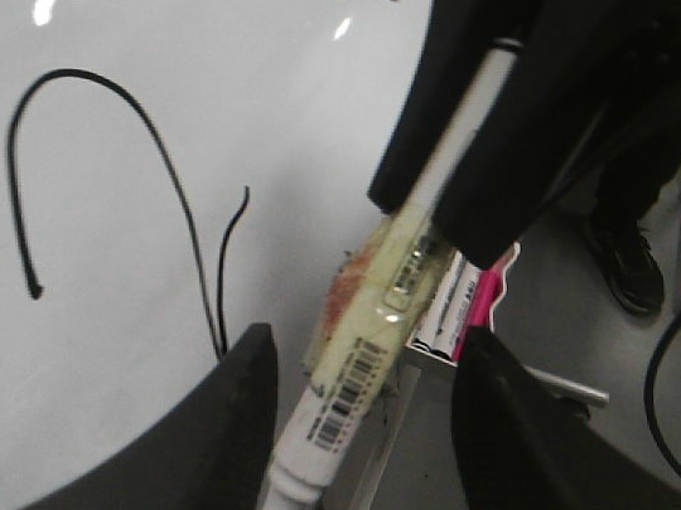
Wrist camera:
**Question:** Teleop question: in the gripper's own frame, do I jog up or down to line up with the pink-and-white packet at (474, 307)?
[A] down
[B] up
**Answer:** A

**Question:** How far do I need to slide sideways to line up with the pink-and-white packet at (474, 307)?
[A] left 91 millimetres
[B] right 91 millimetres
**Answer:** B

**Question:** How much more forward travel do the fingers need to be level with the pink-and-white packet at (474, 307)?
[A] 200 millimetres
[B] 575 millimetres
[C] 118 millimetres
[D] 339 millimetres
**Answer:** D

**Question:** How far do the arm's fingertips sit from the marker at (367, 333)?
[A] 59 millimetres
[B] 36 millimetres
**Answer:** B

